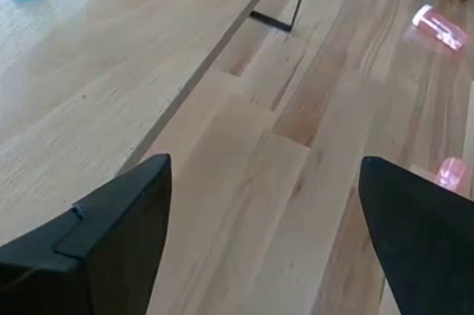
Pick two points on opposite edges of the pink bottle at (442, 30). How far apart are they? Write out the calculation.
Real span ≈ 6.4 cm
Opposite edges: (417, 11), (462, 45)
Apparent span = √((462 - 417)² + (45 - 11)²) = 56 px
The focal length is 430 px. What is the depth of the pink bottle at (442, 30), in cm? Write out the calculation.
Depth = focal length × real span / apparent span = 430 × 6.4 / 56 = 49.1 cm
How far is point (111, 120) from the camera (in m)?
0.193
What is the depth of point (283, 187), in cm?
34.8
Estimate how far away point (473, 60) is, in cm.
47.9
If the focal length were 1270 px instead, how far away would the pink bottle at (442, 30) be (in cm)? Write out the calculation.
Depth = focal length × real span / apparent span = 1270 × 6.4 / 56 = 145.1 cm
